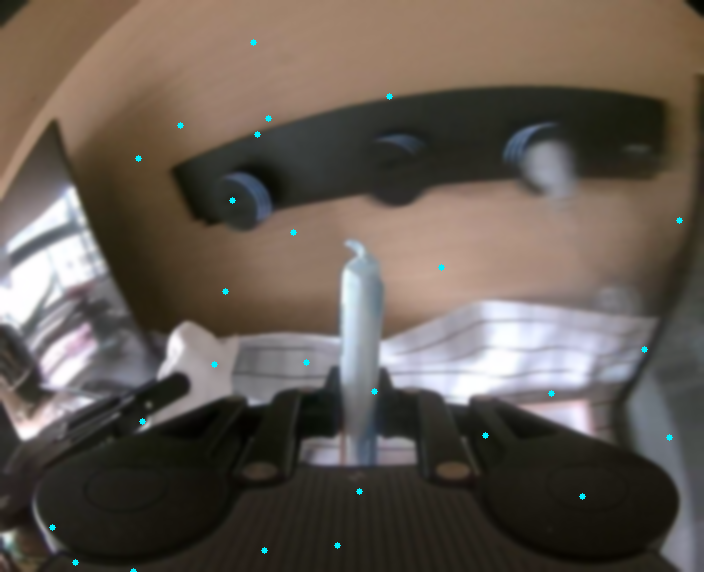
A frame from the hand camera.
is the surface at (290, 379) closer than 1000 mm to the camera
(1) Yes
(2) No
1
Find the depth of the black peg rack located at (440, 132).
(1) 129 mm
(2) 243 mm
2
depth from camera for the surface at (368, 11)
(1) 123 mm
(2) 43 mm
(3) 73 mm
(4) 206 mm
4
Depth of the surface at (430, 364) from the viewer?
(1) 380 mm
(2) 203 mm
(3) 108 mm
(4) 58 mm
1
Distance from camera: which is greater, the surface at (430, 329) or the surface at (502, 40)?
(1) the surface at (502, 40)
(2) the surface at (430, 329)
2
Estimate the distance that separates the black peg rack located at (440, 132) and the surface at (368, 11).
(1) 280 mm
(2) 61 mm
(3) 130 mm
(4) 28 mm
3
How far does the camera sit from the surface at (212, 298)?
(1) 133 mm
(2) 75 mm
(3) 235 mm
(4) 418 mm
4
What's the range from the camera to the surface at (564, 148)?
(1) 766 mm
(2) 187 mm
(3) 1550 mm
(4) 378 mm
2
